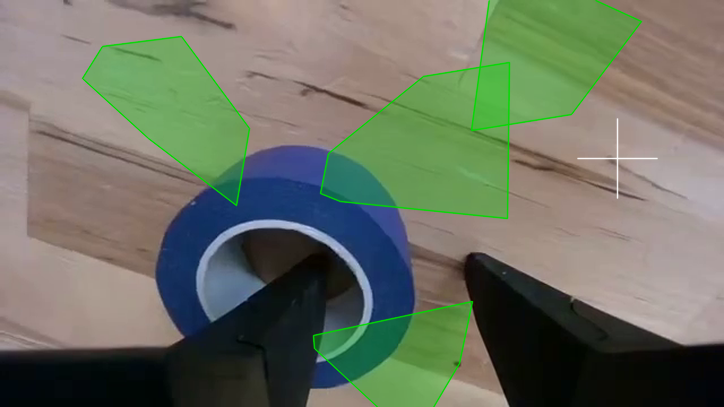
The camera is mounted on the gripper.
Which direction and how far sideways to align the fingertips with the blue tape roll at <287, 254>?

Left by 1.4 inches.

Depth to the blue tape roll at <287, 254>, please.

~4.2 inches.

